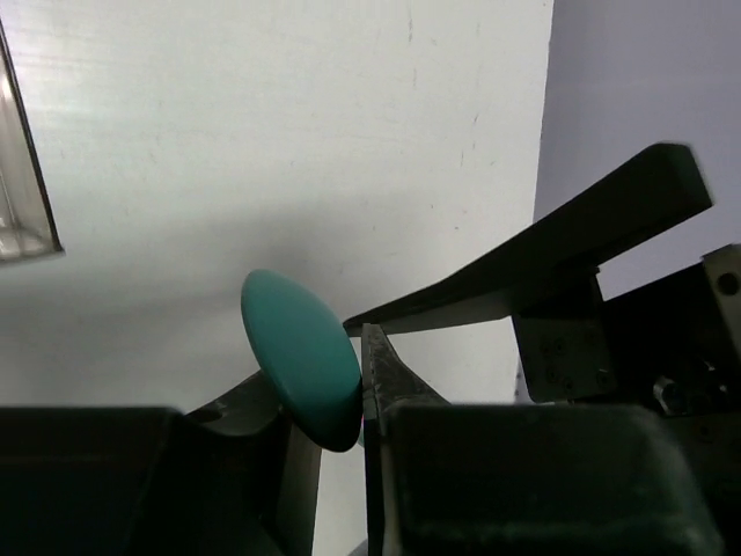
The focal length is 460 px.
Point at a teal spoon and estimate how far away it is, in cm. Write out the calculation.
Location: (300, 353)
Edges: (263, 270), (351, 446)
Size in pixels = sqrt((351 - 263)^2 + (446 - 270)^2) = 197 px
True size ≈ 4.0 cm
Distance = focal length * true size / size in pixels = 460 * 4.0 / 197 = 9.3 cm
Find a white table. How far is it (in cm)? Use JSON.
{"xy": [290, 140], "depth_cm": 29.8}
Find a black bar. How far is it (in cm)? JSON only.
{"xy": [557, 249], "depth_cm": 14.0}
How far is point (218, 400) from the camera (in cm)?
8.5
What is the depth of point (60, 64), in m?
0.201
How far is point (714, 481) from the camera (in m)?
0.118
